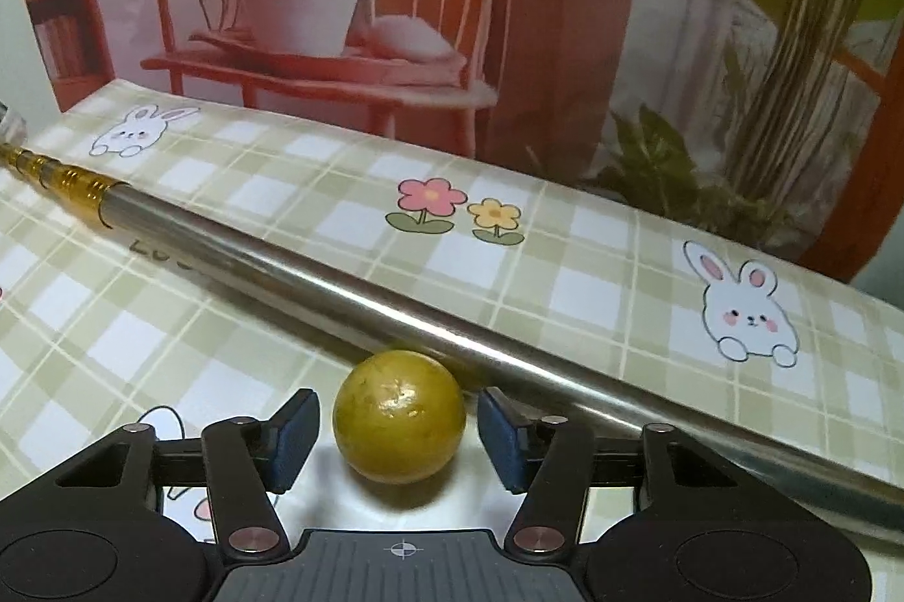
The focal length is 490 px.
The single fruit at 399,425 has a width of 5 centimeters.
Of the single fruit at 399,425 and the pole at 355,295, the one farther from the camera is the pole.
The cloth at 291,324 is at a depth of 23 centimeters.
